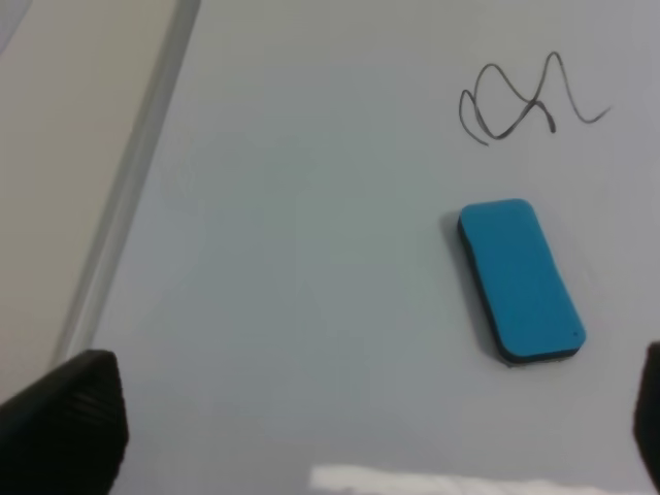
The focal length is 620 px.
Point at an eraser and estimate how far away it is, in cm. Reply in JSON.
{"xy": [519, 279], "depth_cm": 34.3}
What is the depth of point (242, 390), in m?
0.324
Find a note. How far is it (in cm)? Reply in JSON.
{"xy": [527, 100], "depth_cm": 42.4}
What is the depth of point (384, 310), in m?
0.347
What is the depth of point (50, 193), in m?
0.387
